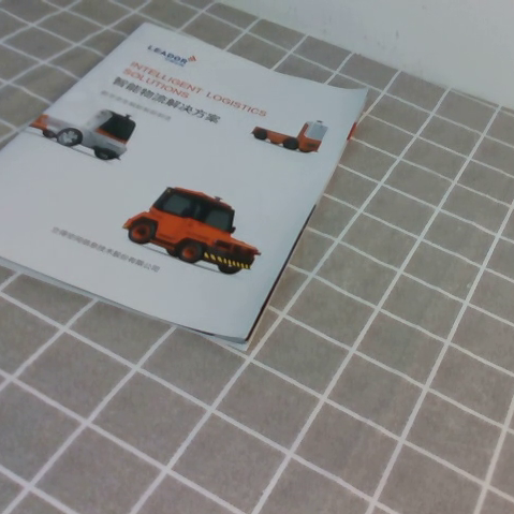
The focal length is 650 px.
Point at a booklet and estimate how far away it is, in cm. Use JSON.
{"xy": [163, 190], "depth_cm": 46.3}
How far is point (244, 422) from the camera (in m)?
0.35
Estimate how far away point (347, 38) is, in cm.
63.1
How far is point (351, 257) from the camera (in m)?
0.45
